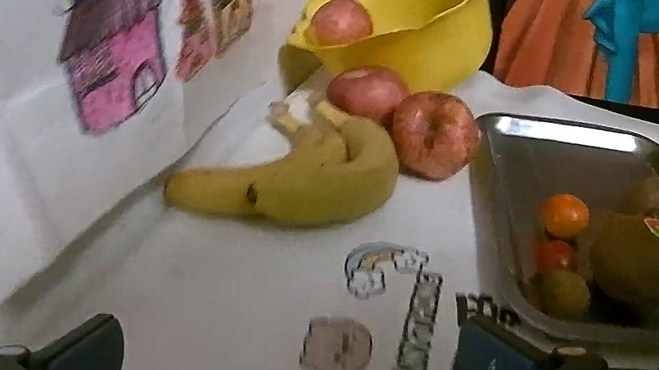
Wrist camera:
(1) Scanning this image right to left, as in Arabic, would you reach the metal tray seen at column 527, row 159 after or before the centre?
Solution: before
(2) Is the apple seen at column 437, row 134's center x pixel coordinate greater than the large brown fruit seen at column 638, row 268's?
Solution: no
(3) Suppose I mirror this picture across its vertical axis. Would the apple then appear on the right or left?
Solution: left
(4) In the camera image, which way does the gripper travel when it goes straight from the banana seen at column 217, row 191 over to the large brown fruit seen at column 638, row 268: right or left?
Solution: right
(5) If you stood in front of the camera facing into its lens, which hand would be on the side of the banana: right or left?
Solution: right
